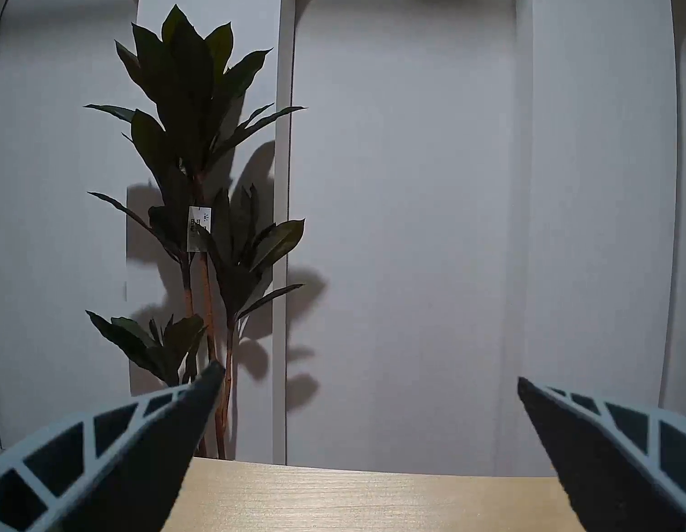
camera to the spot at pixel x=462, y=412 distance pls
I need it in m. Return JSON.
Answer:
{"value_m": 1.56}
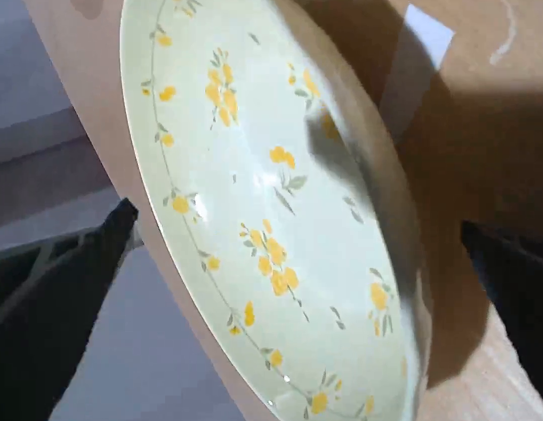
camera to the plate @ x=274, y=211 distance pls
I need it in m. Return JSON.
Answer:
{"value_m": 0.21}
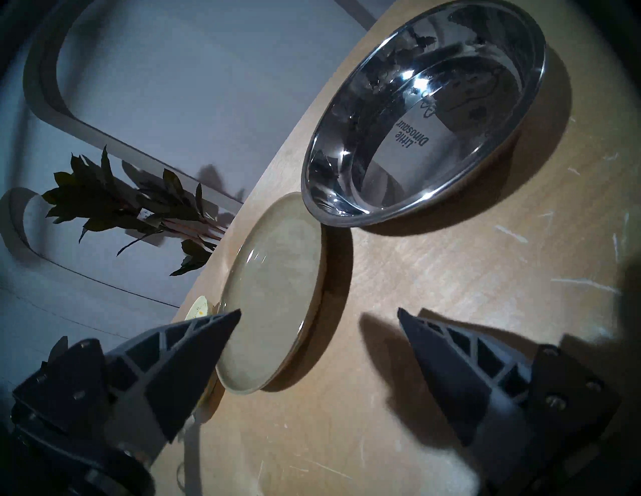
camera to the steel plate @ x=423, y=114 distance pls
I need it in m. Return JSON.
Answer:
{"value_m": 0.18}
